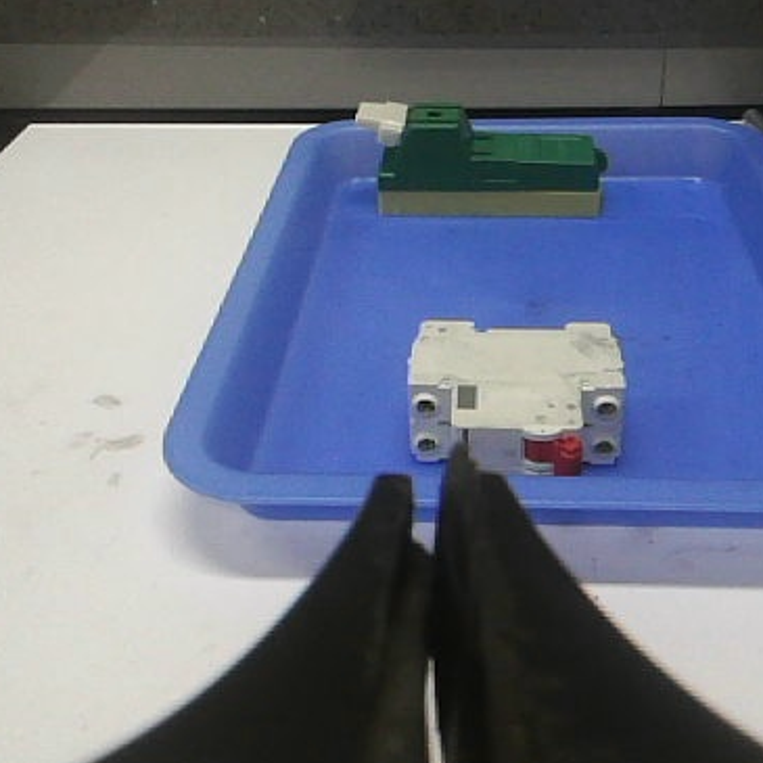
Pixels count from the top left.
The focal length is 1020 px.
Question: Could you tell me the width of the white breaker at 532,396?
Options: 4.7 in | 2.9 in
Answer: 2.9 in

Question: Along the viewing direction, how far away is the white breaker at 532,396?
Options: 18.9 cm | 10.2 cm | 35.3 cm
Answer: 35.3 cm

